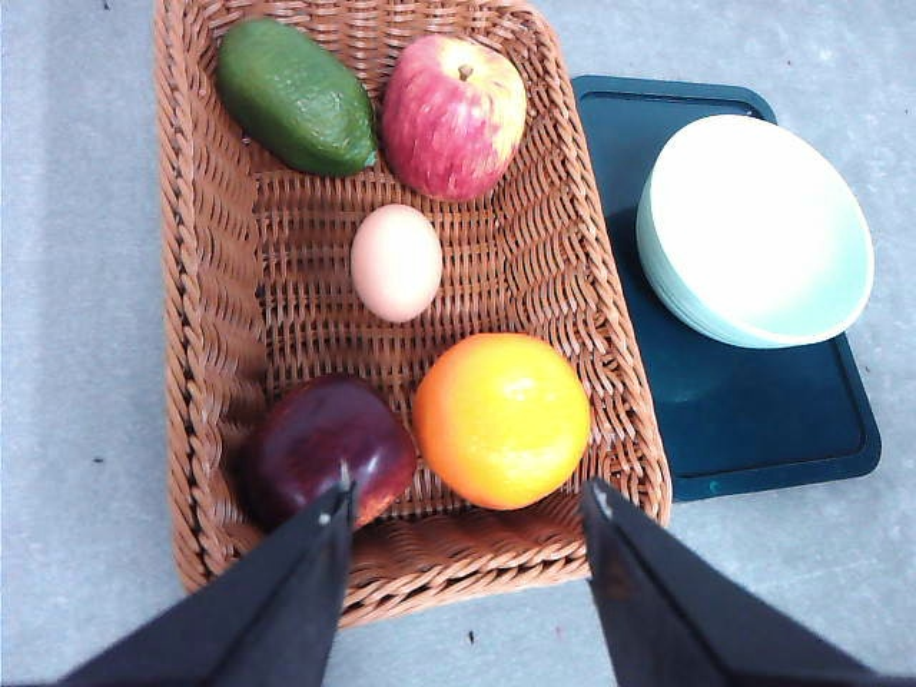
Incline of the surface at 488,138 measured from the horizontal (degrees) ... 57
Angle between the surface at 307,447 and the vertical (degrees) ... 77
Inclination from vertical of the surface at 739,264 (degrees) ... 77
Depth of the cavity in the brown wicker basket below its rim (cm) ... 6
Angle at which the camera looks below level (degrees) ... 66
